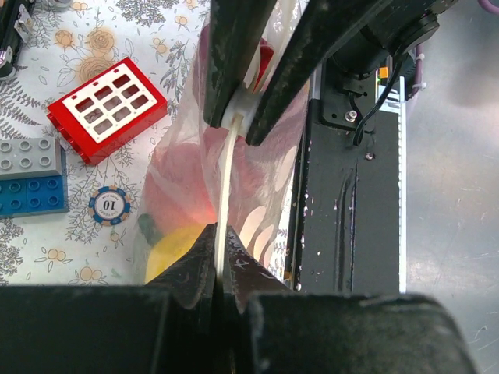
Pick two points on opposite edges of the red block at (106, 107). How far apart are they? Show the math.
Real size ≈ 6.9 cm
Edges: (88, 81), (129, 140)
Size in the image = √((129 − 88)² + (140 − 81)²) = 72 px
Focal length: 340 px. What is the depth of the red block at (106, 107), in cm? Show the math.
Distance from the camera = focal length × real size ÷ size in the image = 340 × 6.9 ÷ 72 = 32.6 cm
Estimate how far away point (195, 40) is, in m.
0.399
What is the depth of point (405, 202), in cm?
40.2
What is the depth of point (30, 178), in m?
0.309
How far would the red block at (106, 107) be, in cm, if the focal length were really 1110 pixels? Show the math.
Distance from the camera = focal length × real size ÷ size in the image = 1110 × 6.9 ÷ 72 = 106.4 cm
